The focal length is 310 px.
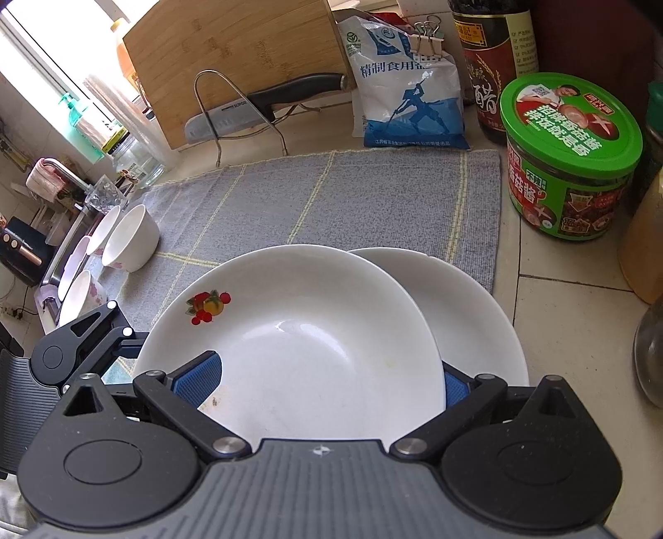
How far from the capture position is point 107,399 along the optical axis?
6.6cm

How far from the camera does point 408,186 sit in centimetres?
25.4

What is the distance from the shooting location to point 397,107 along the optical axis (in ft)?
0.816

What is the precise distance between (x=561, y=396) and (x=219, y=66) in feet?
1.523

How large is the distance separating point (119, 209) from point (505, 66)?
59.0 centimetres

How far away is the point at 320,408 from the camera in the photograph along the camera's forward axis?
14.4 cm

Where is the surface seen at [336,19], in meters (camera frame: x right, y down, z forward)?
(0.017, -0.286, 0.242)

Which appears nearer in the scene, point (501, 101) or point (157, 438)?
point (157, 438)

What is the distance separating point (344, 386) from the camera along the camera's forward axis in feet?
0.476

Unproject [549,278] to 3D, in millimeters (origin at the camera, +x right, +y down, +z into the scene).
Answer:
(151, -4, 164)

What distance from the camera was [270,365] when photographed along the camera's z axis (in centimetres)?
16.5

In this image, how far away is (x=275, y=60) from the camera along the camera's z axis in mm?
296

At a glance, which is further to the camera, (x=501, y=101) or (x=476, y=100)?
(x=476, y=100)

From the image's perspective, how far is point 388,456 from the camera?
0.178 feet

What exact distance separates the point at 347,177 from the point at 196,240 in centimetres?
20.4

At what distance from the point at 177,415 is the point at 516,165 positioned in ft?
0.723

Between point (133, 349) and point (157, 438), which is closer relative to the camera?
point (157, 438)
